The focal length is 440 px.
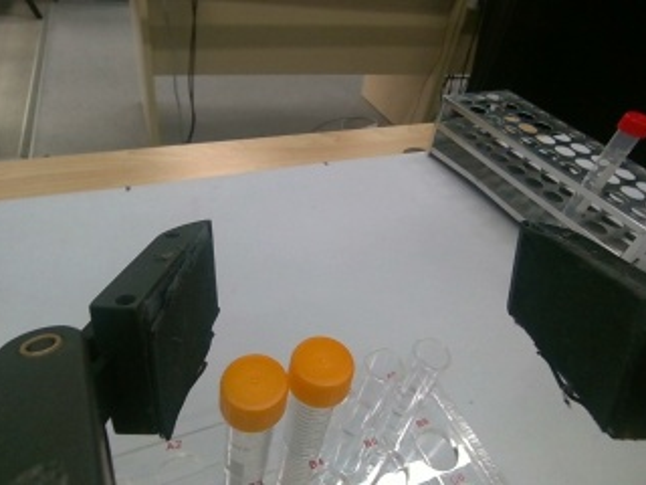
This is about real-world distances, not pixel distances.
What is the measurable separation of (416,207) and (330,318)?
174 millimetres

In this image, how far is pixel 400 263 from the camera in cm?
36.8

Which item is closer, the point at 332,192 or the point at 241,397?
the point at 241,397

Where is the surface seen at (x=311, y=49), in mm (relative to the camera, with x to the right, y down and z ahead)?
(-40, -697, 1579)

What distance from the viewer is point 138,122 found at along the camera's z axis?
1.888m

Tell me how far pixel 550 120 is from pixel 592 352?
46.1 cm

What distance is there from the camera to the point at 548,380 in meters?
0.297

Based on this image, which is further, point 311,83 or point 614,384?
point 311,83

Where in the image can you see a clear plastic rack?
(426, 445)

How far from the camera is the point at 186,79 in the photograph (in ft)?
4.849

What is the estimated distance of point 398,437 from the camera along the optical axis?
17.9 centimetres

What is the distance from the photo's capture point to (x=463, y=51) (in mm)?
1742

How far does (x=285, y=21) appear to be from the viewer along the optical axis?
1478mm

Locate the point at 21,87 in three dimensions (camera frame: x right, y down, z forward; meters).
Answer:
(-1.389, -0.711, 1.986)

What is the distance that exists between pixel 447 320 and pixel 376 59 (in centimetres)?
156.5

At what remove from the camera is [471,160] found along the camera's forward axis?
472 millimetres

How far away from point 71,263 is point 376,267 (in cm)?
23.0

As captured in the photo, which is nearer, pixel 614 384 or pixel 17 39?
pixel 614 384
